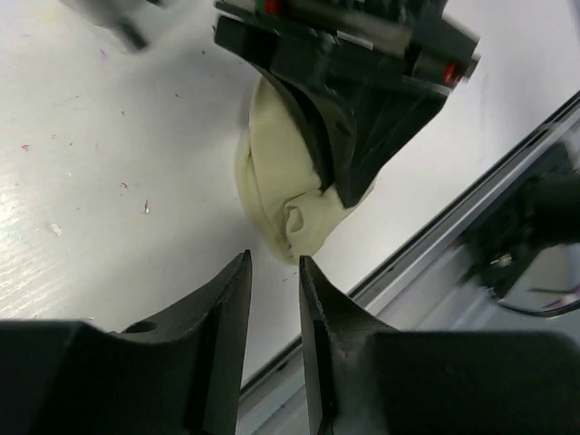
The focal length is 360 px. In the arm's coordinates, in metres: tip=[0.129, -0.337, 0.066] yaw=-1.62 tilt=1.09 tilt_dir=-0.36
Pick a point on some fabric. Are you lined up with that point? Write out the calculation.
Fabric: pixel (294, 217)
Going straight down, the gripper lands at: (228, 261)
Error right in the image ≈ 0.030 m
Error up in the image ≈ 0.024 m
Image right, in the arm's axes = (cos(yaw), sin(yaw)) = (cos(-1.62), sin(-1.62)) = (-0.049, -0.999)
Image up, in the arm's axes = (-sin(yaw), cos(yaw)) = (0.999, -0.049)
Move = error right * image right + error up * image up = 0.030 * (-0.049, -0.999) + 0.024 * (0.999, -0.049) = (0.023, -0.031) m
Goal = tip + move = (0.129, -0.337) + (0.023, -0.031) = (0.152, -0.368) m
Distance to move = sqrt(0.023^2 + (-0.031)^2) = 0.039 m
Lined up (within 0.02 m)? 0.039 >= 0.02, so no
